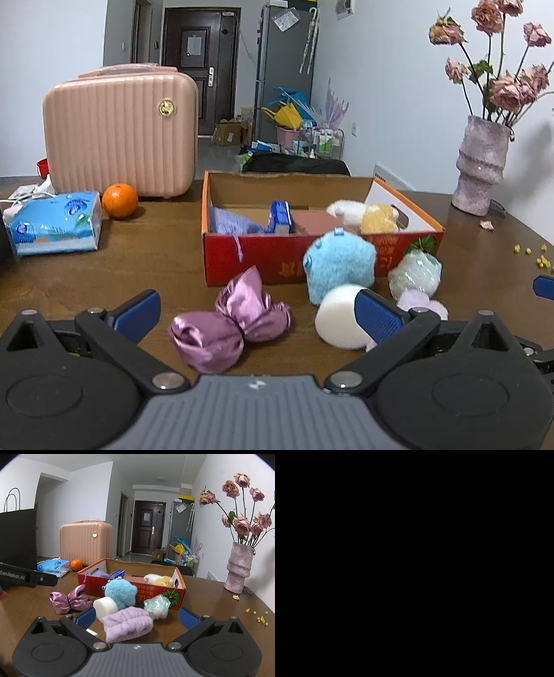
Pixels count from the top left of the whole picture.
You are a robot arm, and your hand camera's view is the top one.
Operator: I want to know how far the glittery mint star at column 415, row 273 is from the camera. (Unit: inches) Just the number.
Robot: 12.9
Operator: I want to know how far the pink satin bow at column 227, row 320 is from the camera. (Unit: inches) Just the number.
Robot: 9.9
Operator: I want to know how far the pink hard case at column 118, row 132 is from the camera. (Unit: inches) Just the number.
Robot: 18.4
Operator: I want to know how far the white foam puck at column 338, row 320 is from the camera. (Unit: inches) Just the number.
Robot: 10.5
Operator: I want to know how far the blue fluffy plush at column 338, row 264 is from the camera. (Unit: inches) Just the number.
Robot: 12.4
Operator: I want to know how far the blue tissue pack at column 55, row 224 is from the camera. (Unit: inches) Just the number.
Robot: 13.3
